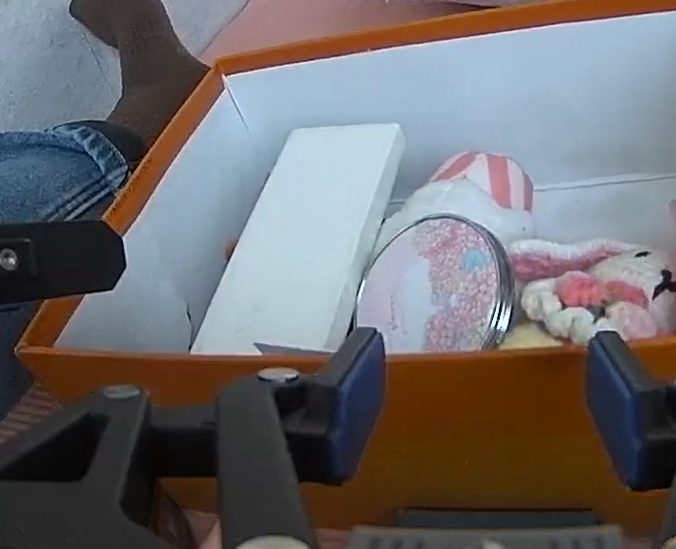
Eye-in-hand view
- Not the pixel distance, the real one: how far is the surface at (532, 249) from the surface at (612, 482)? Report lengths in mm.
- about 98 mm
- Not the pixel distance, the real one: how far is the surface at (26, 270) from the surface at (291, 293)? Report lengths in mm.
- about 145 mm
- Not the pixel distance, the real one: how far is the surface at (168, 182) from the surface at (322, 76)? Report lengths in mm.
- about 103 mm
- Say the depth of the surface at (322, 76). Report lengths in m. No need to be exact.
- about 0.39 m
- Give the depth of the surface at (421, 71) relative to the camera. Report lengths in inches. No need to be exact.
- about 14 in
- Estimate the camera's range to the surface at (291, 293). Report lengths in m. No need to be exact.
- about 0.29 m
